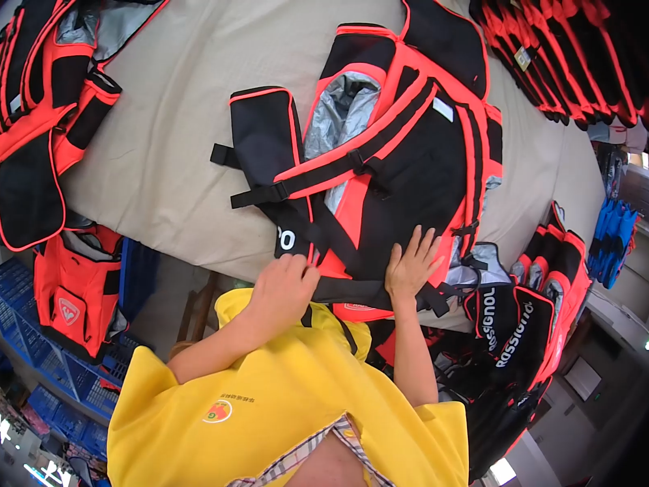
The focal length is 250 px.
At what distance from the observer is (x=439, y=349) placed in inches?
45.00

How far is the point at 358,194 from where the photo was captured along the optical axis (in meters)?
0.420

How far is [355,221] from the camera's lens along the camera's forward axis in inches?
17.04

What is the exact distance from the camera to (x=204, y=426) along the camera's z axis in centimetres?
18.0

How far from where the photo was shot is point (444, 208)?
1.711ft

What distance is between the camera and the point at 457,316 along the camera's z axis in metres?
0.733

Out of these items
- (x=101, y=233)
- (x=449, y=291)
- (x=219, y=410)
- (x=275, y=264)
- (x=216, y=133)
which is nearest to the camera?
(x=219, y=410)

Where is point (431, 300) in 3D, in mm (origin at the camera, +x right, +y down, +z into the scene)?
(264, 138, 561)

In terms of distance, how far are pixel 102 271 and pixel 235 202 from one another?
73.1 centimetres

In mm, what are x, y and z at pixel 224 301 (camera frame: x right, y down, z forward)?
(-216, 127, 500)

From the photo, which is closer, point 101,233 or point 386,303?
point 386,303

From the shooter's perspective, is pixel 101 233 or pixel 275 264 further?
pixel 101 233

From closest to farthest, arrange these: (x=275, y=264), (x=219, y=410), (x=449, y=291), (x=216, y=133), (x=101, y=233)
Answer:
(x=219, y=410), (x=275, y=264), (x=216, y=133), (x=449, y=291), (x=101, y=233)

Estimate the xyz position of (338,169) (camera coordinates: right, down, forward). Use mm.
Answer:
(24, -118, 386)

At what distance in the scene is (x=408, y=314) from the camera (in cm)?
49.8

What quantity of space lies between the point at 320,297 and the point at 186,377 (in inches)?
10.79

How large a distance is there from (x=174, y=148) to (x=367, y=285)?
0.501m

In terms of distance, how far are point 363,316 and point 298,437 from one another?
45.7 cm

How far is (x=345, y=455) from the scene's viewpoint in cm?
18.1

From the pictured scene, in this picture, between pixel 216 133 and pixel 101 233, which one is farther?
pixel 101 233

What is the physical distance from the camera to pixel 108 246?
28.88 inches

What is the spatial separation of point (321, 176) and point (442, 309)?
43.9 centimetres

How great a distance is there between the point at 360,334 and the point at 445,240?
0.305 meters
